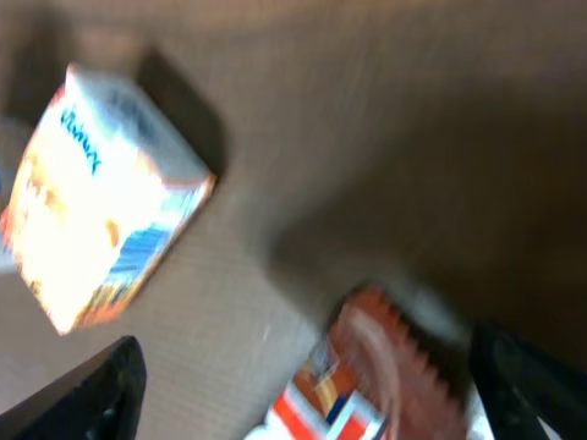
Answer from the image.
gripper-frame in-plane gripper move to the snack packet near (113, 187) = 51 mm to the left and 34 mm up
